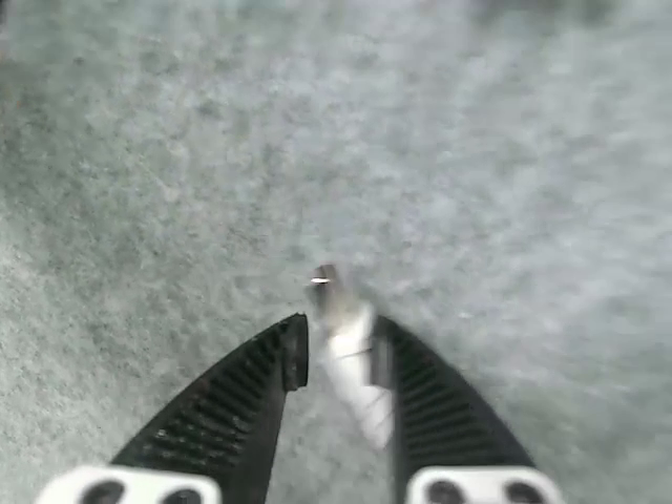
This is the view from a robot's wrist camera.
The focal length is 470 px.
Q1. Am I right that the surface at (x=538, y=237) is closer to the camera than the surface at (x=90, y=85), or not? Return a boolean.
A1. true

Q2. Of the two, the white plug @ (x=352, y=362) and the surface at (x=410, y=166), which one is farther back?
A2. the white plug @ (x=352, y=362)

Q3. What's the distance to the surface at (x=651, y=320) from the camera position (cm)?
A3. 12.4 centimetres

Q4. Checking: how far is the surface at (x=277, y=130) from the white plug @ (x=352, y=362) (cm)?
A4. 7.7 centimetres

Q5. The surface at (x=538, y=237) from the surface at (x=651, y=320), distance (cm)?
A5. 3.6 centimetres

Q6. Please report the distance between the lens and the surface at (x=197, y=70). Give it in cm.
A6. 14.0 centimetres

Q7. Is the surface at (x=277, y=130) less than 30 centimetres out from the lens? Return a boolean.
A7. true

